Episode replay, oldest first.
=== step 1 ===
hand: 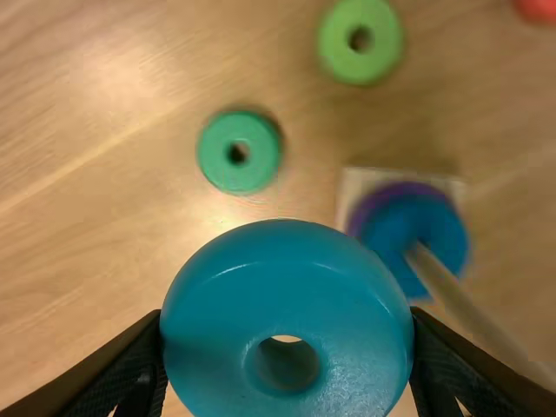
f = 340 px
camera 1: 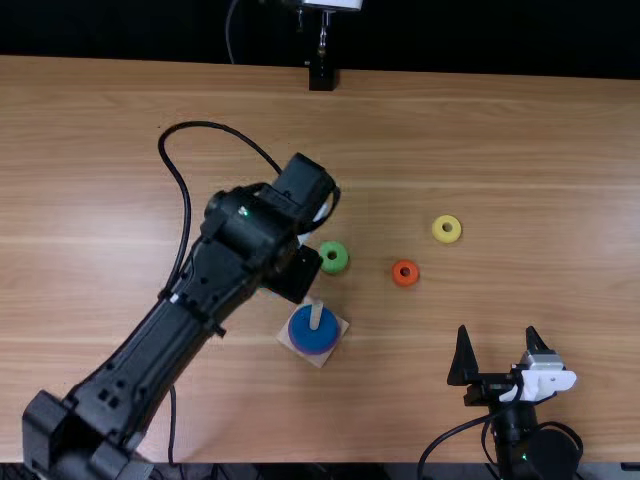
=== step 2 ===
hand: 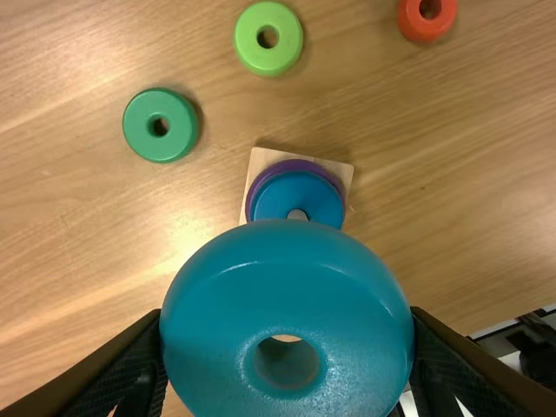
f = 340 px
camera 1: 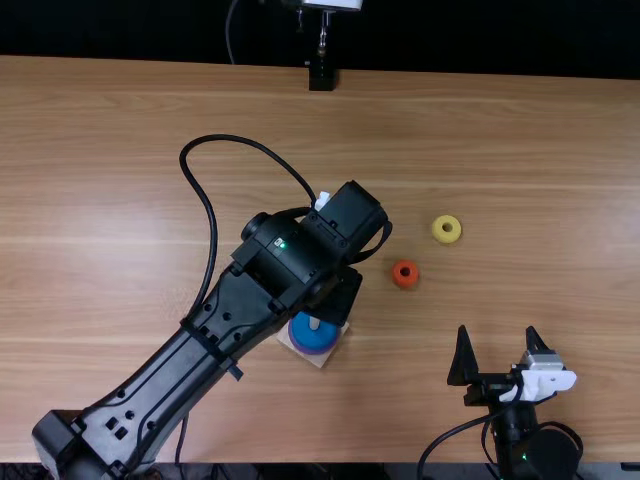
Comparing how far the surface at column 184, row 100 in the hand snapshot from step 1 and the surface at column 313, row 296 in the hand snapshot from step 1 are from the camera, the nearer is the surface at column 313, row 296 in the hand snapshot from step 1.
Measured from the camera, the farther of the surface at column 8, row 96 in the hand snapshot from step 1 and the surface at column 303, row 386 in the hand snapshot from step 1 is the surface at column 8, row 96 in the hand snapshot from step 1.
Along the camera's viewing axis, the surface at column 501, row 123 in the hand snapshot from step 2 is twenty-nine centimetres out.
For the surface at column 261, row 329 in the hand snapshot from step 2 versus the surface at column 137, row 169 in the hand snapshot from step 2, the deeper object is the surface at column 137, row 169 in the hand snapshot from step 2.
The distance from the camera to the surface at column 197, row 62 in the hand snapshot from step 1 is twenty-three centimetres.
